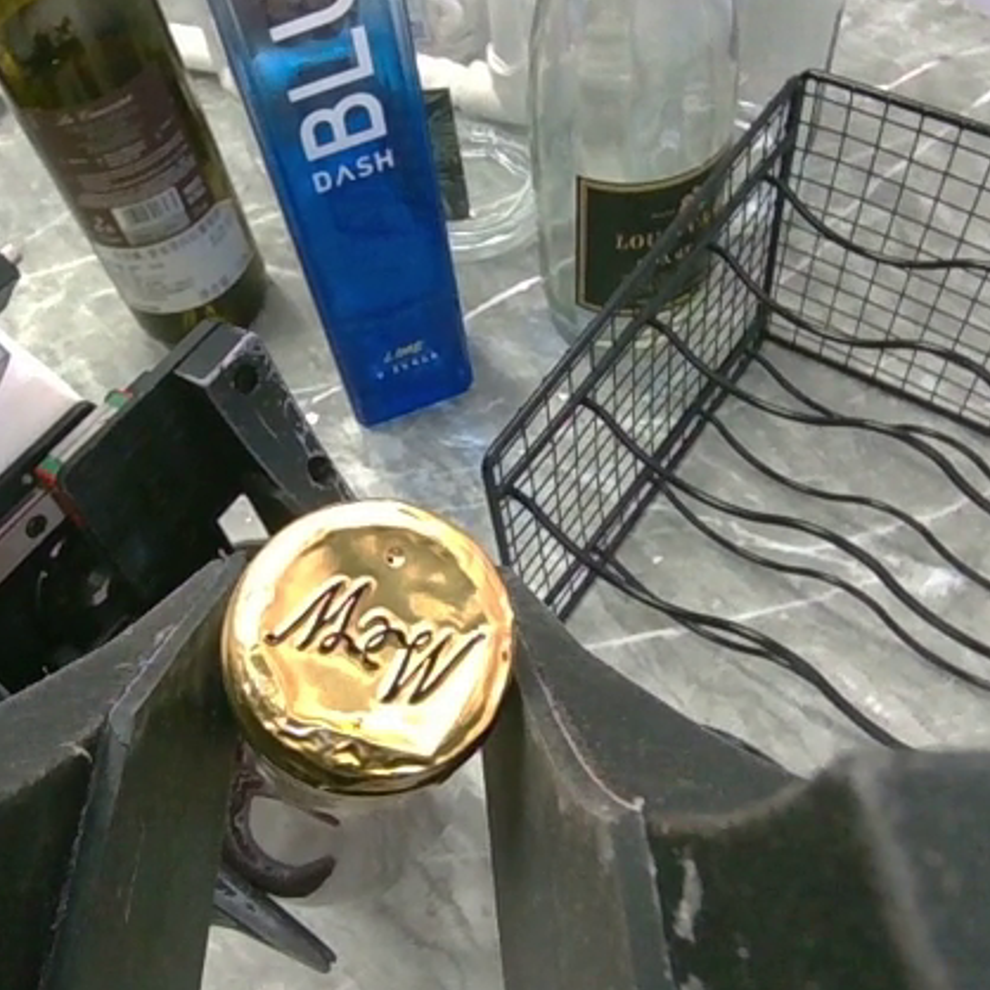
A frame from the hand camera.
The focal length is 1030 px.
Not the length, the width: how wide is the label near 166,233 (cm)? 6.2
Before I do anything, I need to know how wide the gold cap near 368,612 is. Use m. 0.029
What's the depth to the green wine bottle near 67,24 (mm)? 389
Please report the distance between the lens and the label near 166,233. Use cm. 46.9
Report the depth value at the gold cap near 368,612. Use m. 0.104
